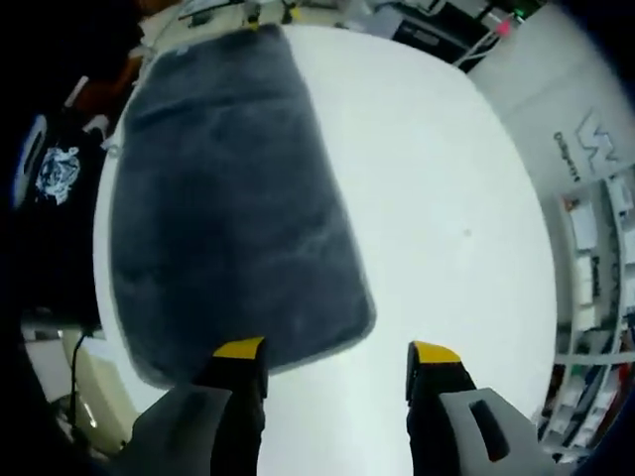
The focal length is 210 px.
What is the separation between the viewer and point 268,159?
233 millimetres

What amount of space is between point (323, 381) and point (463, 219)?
0.333m

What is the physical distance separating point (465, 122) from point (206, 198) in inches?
24.16

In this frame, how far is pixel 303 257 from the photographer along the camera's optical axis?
223 millimetres

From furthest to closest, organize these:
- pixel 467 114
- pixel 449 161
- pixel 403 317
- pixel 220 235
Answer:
pixel 467 114 → pixel 449 161 → pixel 403 317 → pixel 220 235

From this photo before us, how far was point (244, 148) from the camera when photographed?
228 millimetres

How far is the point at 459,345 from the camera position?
26.7cm

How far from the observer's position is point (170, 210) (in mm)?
191

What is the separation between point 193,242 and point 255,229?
0.073 meters

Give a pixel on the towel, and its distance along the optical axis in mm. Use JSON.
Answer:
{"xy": [232, 208], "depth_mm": 212}

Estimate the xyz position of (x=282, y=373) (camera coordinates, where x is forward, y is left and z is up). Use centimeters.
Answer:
(20.0, 5.4, -13.9)

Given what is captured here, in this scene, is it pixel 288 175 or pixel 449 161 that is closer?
pixel 288 175

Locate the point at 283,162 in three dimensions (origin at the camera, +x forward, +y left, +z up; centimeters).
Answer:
(23.7, 5.9, 10.5)

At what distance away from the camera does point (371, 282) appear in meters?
0.247

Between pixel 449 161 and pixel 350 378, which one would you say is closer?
pixel 350 378

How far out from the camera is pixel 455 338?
26.7 centimetres

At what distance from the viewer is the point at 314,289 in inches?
8.69

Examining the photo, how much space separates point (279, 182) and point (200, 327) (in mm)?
185
